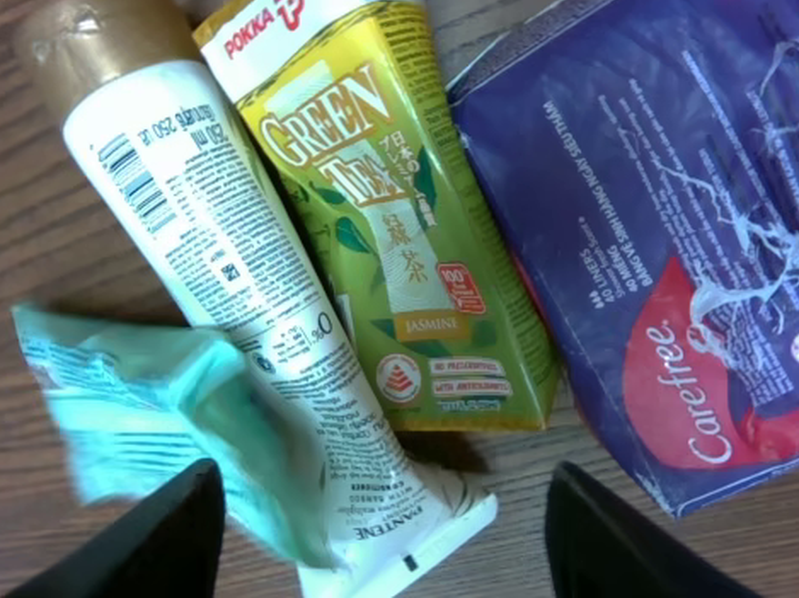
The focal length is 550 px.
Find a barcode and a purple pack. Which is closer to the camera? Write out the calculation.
Barcode: pixel (120, 157), depth ≈ 14.6 cm
Purple pack: pixel (695, 123), depth ≈ 12.0 cm
Depths: 12.0 < 14.6
Closer: purple pack
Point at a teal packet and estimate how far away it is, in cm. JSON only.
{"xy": [123, 373], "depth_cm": 16.1}
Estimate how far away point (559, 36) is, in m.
0.126
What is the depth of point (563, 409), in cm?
20.1
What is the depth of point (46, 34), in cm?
14.3
